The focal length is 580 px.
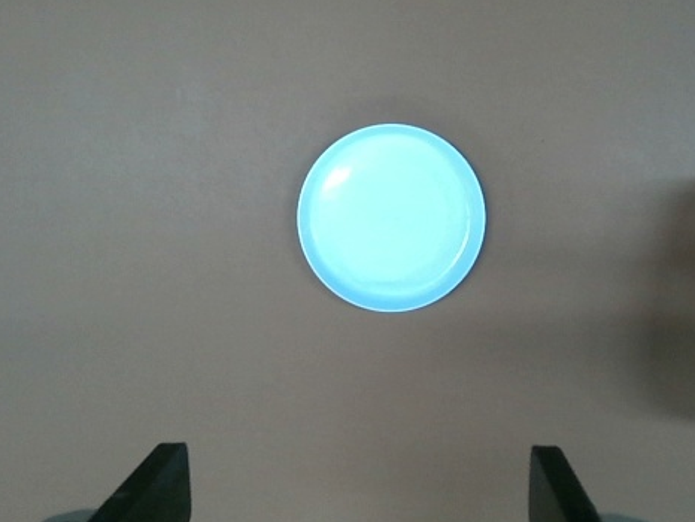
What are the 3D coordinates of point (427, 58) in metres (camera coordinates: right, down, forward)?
(0.080, -0.201, 0.570)

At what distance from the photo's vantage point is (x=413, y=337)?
0.602 metres

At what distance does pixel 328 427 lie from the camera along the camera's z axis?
2.034ft

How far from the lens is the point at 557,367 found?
59.3cm

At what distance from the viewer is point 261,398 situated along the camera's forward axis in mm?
623

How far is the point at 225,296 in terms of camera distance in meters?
0.613

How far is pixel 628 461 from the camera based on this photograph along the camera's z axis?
0.597 metres

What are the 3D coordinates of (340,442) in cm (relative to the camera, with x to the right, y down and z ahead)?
(-0.7, 19.4, 62.1)

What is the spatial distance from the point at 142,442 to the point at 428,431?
0.308 metres

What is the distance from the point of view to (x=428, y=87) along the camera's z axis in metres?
0.573

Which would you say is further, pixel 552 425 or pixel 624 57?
pixel 552 425

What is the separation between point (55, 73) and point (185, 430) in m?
0.390

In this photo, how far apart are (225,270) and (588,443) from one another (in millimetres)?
426

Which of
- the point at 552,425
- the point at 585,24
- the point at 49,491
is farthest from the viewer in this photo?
the point at 49,491

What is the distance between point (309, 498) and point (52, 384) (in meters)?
0.300

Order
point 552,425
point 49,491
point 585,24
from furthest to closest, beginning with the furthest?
point 49,491
point 552,425
point 585,24

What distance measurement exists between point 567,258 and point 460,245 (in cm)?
11.4

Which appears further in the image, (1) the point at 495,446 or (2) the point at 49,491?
(2) the point at 49,491

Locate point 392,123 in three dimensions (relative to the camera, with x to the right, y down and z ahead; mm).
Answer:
(46, -139, 580)

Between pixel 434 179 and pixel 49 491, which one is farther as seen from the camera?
pixel 49 491

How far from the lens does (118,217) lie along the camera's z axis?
2.014ft

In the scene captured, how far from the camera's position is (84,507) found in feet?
2.141

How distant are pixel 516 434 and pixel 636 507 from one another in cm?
15.7
